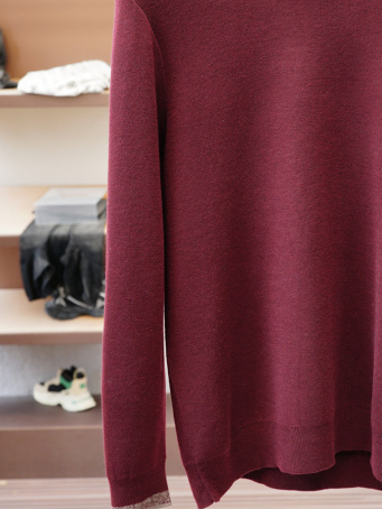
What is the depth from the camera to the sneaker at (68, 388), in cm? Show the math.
Opposite edges: (33, 396), (93, 396)
Physical span across the line of sight ≈ 22.0 cm
Span in the image = 93 − 33 = 60 px
Focal length ≈ 1040 px
Distance = focal length × physical span ÷ span in the image = 1040 × 22.0 ÷ 60 = 381.3 cm
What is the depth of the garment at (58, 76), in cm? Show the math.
Opposite edges: (17, 89), (110, 73)
Physical span across the line of sight ≈ 29.3 cm
Span in the image = √((110 − 17)² + (89 − 73)²) = 94 px
Distance = focal length × physical span ÷ span in the image = 1040 × 29.3 ÷ 94 = 324.2 cm
